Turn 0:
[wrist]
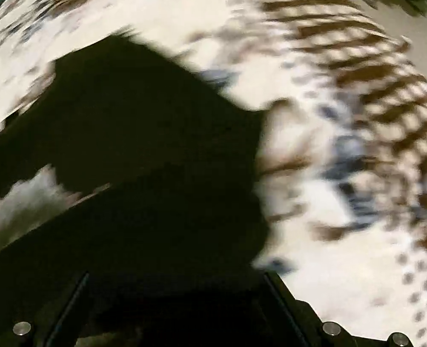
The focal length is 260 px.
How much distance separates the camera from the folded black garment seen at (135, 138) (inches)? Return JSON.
{"result_in": 9.0}
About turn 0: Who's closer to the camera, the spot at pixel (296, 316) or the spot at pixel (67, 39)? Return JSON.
{"result": "spot at pixel (296, 316)"}
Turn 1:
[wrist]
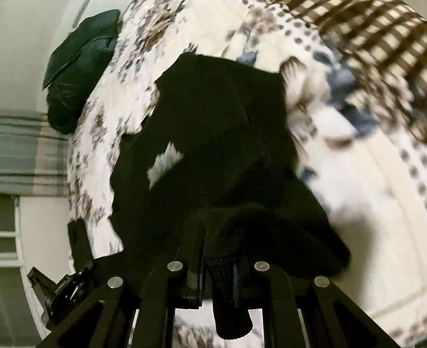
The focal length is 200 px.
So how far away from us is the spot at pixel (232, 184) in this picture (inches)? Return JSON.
{"result_in": 9.9}
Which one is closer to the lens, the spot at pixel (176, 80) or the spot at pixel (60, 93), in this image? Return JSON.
{"result": "spot at pixel (176, 80)"}
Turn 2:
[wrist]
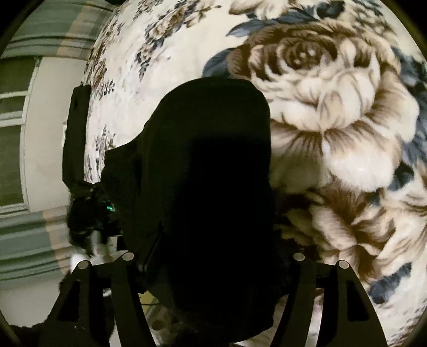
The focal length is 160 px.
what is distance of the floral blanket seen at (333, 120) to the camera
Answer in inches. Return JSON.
{"result_in": 4.0}
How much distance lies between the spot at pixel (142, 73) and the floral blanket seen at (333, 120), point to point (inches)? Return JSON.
{"result_in": 12.5}
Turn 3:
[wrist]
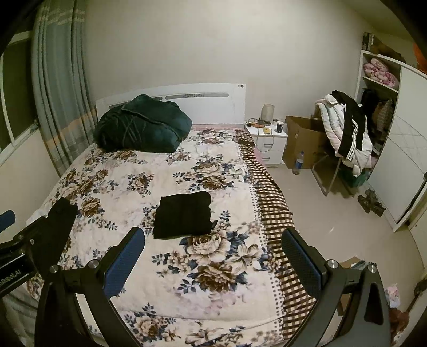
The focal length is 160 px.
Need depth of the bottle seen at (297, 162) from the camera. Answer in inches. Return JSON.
{"result_in": 72.5}
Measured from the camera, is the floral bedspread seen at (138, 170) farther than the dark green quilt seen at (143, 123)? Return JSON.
{"result": false}
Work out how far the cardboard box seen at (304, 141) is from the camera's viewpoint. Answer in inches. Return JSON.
{"result_in": 66.2}
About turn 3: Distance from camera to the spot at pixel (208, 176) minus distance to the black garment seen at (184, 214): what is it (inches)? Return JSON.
{"result_in": 9.7}
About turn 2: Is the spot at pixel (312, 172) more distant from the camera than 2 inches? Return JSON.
{"result": true}
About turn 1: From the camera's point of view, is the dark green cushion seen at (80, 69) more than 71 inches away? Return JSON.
{"result": false}
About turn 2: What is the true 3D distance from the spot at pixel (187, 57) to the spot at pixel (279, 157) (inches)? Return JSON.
{"result_in": 7.3}
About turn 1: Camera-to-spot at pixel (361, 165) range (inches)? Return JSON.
{"result_in": 6.5}
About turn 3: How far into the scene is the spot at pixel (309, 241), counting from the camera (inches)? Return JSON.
{"result_in": 48.8}
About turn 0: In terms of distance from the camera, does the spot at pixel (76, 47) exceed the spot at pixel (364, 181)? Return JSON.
{"result": true}
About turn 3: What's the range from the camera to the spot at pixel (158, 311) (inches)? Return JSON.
{"result_in": 18.8}
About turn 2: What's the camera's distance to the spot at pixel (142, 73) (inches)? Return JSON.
{"result_in": 9.9}
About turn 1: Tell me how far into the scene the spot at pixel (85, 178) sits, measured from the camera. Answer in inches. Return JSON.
{"result_in": 32.5}
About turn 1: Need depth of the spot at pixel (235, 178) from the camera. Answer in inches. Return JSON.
{"result_in": 9.9}
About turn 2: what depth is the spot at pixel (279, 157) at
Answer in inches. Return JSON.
{"result_in": 5.4}
